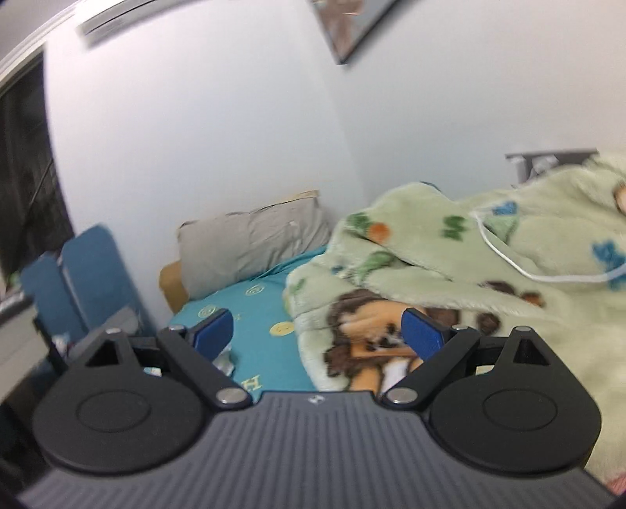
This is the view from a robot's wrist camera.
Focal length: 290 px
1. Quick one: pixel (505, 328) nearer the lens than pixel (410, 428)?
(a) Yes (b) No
b
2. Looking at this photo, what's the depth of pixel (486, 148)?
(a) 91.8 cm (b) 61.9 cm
b
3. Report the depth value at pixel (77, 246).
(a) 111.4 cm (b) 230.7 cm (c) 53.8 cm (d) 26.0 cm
a
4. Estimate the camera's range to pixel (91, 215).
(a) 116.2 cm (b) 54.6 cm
a
